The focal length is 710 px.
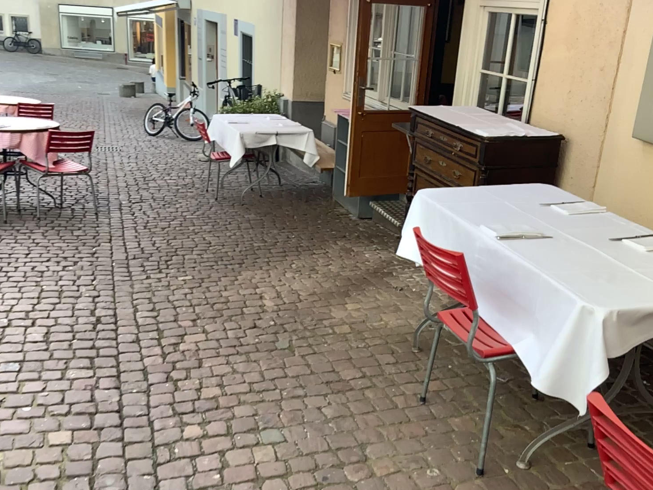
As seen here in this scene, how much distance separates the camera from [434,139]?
180 inches

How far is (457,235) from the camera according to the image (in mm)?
2860

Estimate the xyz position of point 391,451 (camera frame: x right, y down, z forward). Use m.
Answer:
(0.23, 0.73, 2.50)

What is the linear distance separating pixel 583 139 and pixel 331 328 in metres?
1.80

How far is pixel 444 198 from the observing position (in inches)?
128

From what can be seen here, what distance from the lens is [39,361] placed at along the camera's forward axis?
126 inches

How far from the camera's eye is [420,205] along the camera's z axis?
3.30 meters

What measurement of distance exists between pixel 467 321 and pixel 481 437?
1.39ft

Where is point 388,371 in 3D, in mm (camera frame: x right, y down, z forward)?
(275, 567, 3161)

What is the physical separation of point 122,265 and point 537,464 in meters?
3.16

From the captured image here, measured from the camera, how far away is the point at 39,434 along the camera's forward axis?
257cm

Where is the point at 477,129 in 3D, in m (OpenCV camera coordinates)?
(0.90, -0.69, 4.25)

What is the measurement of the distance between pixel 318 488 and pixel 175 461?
521 millimetres

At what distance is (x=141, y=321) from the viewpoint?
3.73m

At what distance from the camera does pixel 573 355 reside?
2102 mm

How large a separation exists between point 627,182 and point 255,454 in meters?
2.39

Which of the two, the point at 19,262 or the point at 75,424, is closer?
the point at 75,424

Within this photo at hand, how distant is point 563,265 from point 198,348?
5.87 feet

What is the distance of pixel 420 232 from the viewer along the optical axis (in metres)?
3.14
